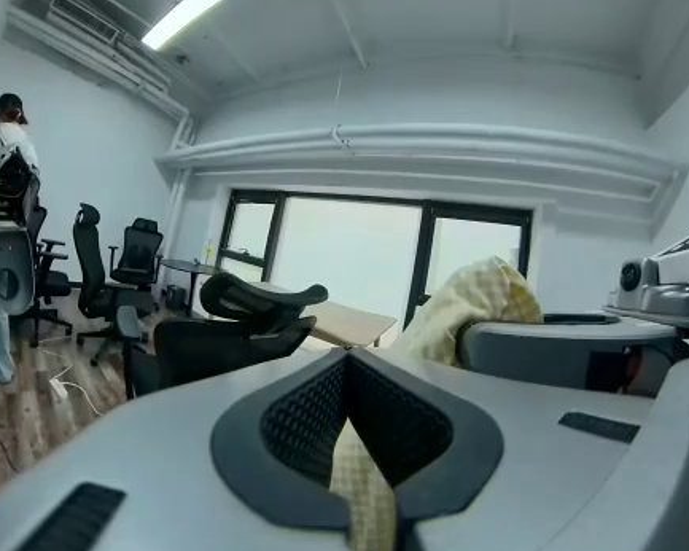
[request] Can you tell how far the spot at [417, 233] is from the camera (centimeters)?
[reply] Estimated at 228.2 cm.
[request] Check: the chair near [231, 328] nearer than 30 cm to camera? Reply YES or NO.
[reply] NO
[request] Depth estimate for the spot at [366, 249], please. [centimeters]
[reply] About 250.4 cm.
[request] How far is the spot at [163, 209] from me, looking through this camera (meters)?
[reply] The depth is 3.171 m.
